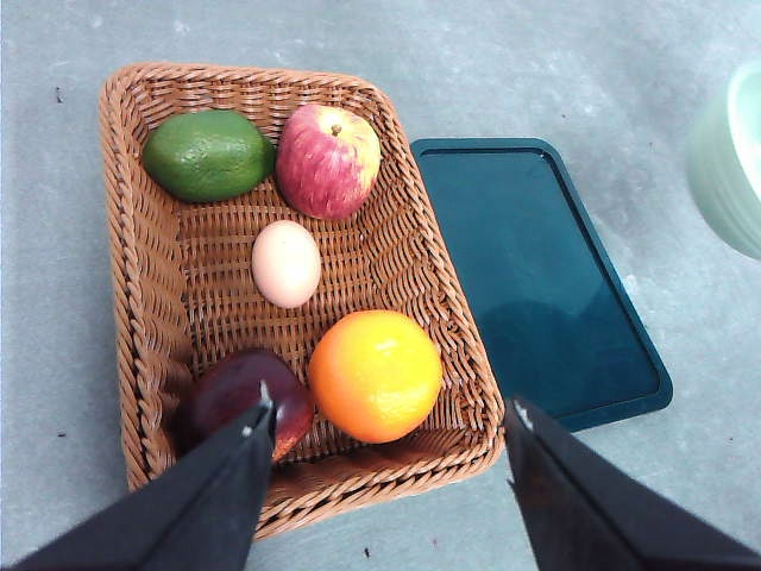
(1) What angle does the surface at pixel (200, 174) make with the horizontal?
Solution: 65°
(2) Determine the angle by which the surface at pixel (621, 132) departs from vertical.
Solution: 90°
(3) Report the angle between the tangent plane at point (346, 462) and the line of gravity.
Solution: 23°
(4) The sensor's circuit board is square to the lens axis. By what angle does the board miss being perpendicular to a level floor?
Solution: 57°
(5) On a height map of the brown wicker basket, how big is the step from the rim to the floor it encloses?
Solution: 55 millimetres
